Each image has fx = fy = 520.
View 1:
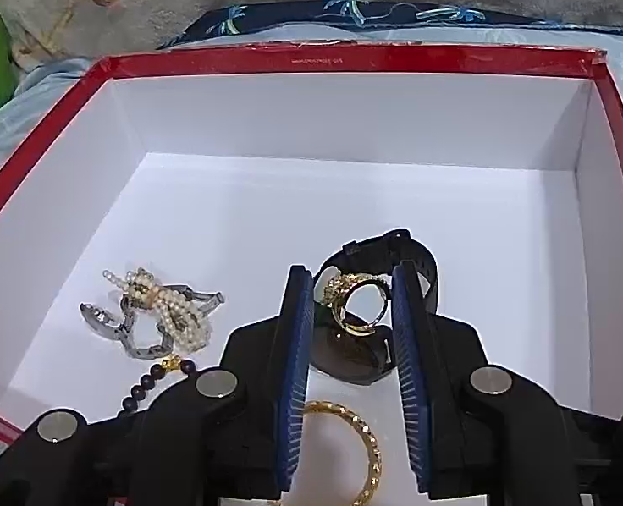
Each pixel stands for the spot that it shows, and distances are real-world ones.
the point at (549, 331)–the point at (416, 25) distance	240 millimetres
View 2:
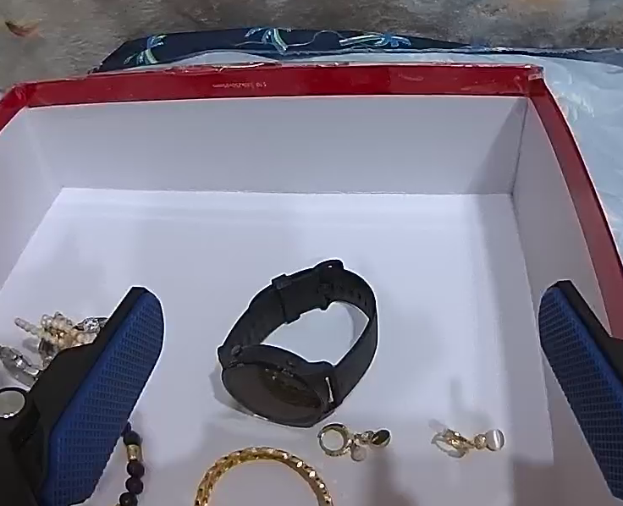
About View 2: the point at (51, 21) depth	395 millimetres
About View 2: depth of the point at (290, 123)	289 millimetres
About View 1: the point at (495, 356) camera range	244 millimetres
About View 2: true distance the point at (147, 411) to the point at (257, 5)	304 millimetres
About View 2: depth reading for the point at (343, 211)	314 millimetres
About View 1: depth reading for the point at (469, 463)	71 millimetres
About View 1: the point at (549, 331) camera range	244 millimetres
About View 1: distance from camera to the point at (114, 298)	313 millimetres
